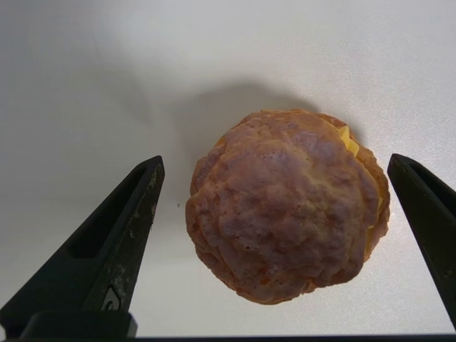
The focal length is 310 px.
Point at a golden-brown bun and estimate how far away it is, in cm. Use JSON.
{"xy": [282, 212], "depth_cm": 8.8}
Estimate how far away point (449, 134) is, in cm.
14.7
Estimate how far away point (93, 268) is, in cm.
7.0
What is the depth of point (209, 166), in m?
0.101
